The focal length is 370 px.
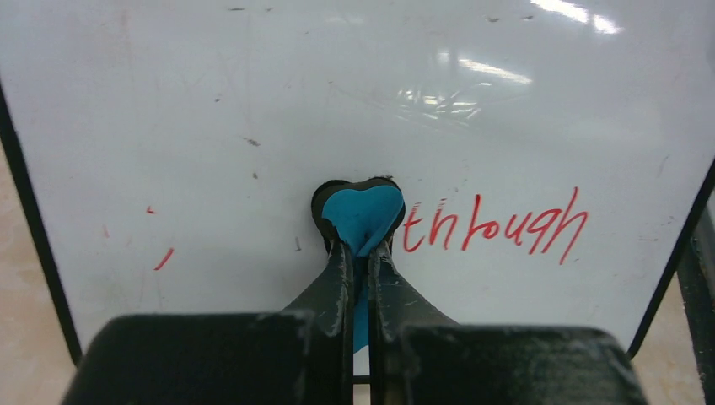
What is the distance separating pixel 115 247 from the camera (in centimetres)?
14.8

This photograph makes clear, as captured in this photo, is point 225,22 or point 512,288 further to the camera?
point 512,288

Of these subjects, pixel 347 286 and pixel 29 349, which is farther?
pixel 29 349

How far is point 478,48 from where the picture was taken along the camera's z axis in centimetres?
13.6

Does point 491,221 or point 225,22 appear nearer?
point 225,22

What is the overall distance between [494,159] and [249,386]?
0.14 metres

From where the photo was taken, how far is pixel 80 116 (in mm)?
129

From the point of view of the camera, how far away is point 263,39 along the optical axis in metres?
0.13

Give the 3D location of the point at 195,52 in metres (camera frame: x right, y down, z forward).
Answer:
(-0.059, -0.052, 0.126)

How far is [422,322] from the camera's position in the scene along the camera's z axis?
2.84 inches

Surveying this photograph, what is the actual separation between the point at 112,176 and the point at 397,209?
109 mm

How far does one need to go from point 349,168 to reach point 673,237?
0.546 ft

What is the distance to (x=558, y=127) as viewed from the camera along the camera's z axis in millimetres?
151

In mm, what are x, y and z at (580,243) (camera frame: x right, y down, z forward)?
(105, 20, 175)

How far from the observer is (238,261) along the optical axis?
157mm

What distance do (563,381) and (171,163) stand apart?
14.5 cm

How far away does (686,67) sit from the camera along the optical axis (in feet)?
0.48

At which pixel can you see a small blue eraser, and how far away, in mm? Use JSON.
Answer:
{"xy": [362, 218], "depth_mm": 133}
